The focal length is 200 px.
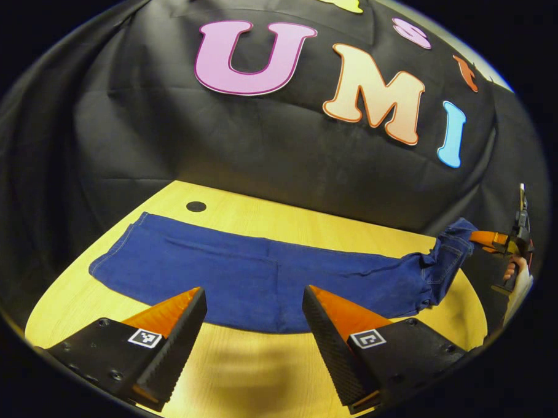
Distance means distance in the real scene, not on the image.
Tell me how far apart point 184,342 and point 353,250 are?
48.5 centimetres

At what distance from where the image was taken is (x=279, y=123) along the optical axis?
47.9 cm

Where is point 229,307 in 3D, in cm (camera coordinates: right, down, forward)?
(-7.2, 17.2, 26.0)

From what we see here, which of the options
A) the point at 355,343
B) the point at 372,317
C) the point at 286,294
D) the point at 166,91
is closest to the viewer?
the point at 355,343

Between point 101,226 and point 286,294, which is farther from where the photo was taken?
point 101,226

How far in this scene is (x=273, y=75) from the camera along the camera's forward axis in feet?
1.287

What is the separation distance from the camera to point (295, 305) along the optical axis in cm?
29.2

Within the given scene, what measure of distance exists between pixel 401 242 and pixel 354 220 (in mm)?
197

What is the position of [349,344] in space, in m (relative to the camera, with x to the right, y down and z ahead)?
(0.036, 0.073, 0.068)

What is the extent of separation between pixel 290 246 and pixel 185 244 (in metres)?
0.231

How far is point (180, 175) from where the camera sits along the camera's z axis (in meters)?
0.577

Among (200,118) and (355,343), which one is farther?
(200,118)

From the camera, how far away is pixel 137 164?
50.5 centimetres

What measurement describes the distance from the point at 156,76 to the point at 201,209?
490mm

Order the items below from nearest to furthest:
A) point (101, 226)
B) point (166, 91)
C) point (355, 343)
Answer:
point (355, 343) < point (166, 91) < point (101, 226)

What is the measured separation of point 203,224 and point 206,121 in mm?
327

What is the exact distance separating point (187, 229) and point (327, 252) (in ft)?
1.075

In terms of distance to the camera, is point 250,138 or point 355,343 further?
point 250,138

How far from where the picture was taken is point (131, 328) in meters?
0.058

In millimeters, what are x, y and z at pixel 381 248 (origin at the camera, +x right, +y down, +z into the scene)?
(309, 133, 522)

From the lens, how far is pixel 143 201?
0.575 meters

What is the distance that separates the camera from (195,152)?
0.529m

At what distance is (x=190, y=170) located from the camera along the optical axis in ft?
1.852
